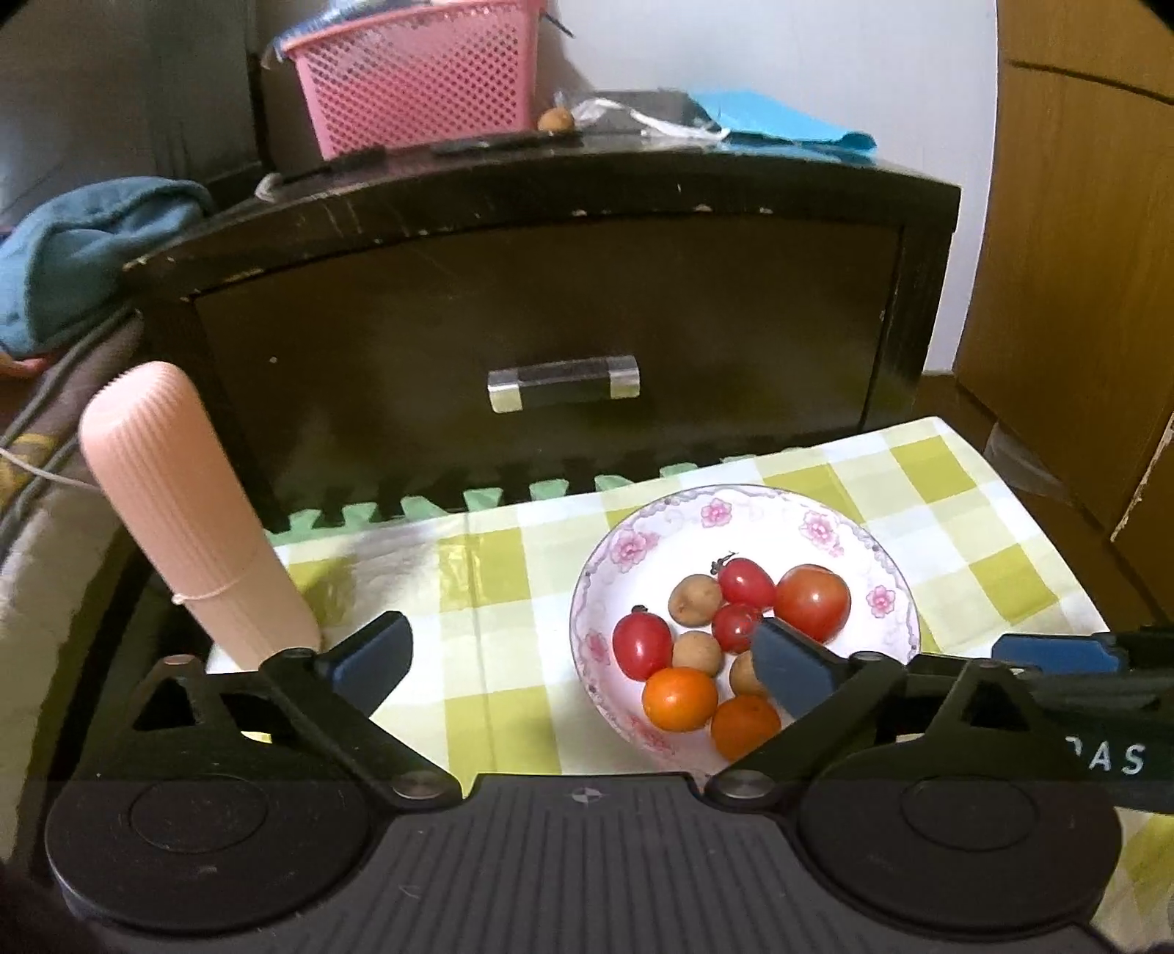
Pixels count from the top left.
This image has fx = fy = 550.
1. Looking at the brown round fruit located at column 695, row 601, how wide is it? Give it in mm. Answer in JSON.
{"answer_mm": 26}
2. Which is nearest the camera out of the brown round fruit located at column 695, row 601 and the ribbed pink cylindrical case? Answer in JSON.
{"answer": "ribbed pink cylindrical case"}
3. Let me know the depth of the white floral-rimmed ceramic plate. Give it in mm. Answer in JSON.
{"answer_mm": 327}
